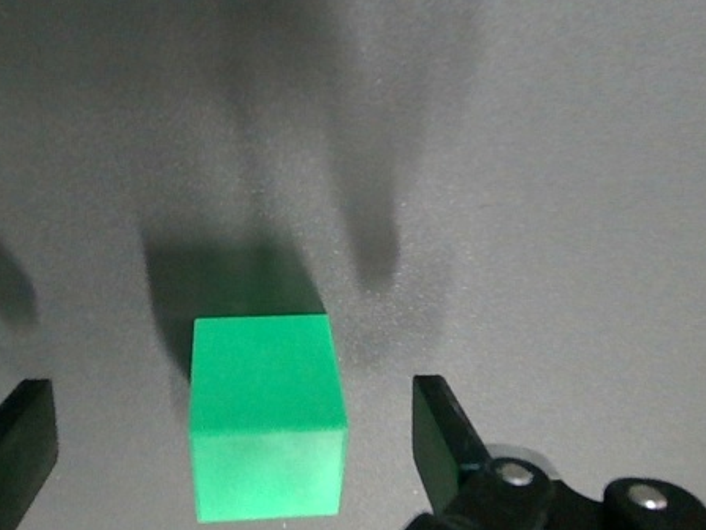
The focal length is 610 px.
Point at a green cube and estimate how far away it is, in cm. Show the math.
Pixel: (267, 415)
Endpoints: (264, 317), (271, 518)
Size in the image = √((271 - 264)² + (518 - 317)²) = 201 px
Physical size ≈ 4.5 cm
Depth = focal length × physical size / size in the image = 610 × 4.5 / 201 = 13.7 cm
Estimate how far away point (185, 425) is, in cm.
17.4
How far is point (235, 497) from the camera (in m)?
0.135
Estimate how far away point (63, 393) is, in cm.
16.4
